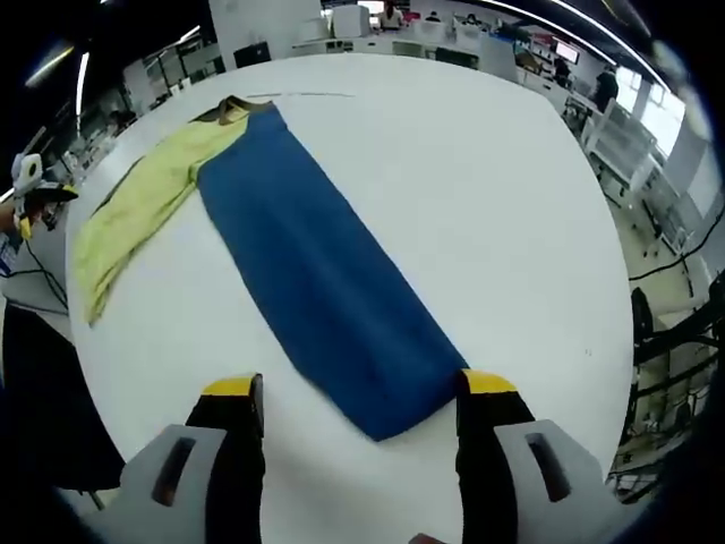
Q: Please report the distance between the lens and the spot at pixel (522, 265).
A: 14.9cm
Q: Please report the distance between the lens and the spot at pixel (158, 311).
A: 14.4cm
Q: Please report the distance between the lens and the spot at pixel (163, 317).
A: 14.1cm
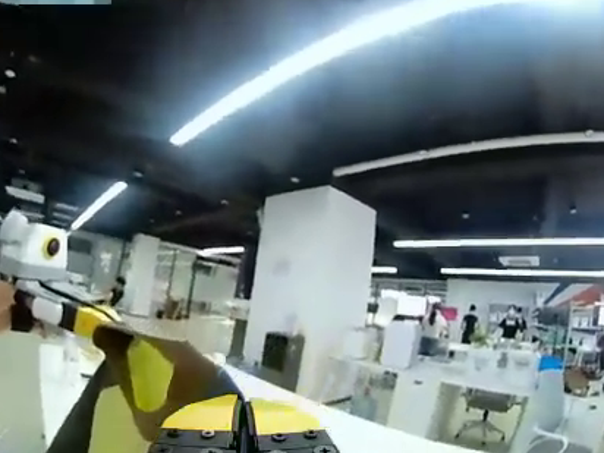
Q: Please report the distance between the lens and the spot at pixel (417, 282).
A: 631.3cm
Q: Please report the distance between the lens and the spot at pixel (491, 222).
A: 403.3cm
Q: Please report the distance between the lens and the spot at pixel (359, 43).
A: 148.1cm
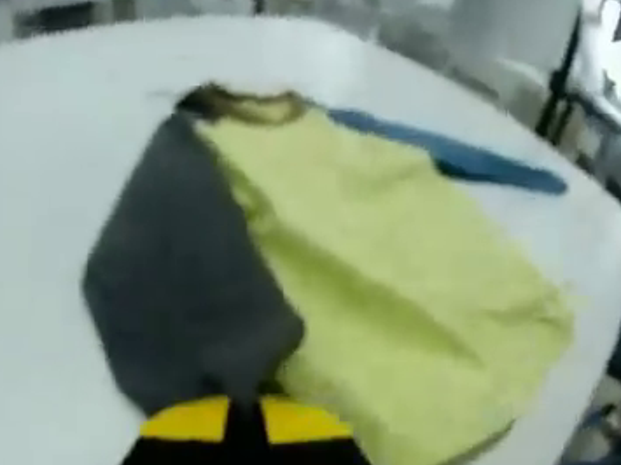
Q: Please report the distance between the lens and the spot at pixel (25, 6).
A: 135.2cm
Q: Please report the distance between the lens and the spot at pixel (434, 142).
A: 49.0cm
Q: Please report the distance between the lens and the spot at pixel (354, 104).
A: 54.8cm
